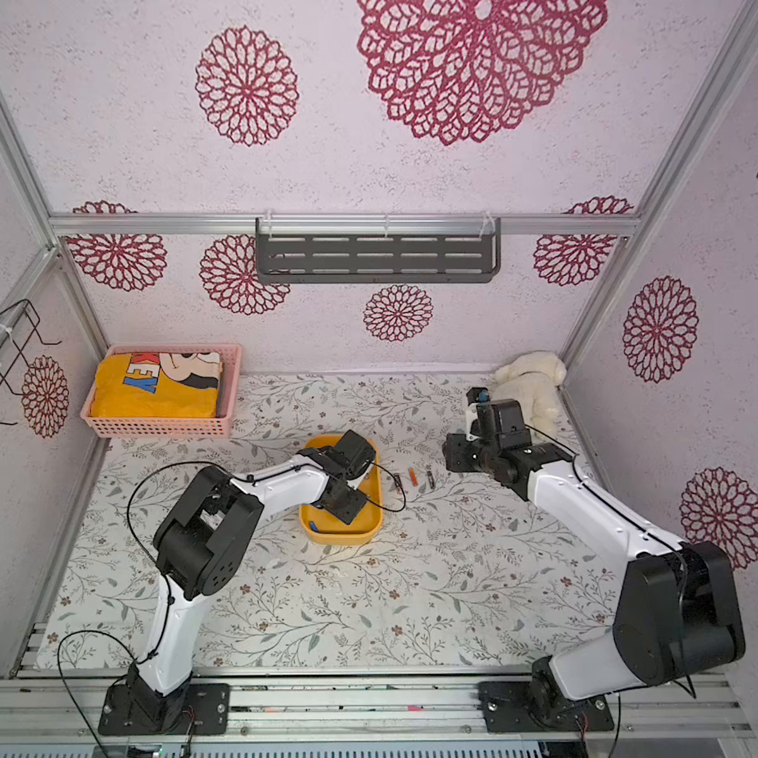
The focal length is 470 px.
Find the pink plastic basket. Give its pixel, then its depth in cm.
(137, 390), 109.7 cm
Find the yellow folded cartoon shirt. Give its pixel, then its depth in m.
(186, 384), 1.124 m
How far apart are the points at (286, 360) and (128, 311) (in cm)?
40.5
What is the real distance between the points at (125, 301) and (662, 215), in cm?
115.2
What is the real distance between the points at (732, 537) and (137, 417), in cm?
114.6
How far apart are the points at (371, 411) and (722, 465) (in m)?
0.671
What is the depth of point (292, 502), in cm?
66.5
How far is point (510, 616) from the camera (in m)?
0.854
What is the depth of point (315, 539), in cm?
94.1
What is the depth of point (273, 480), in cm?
62.2
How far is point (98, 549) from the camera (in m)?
0.935
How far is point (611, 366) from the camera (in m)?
1.087
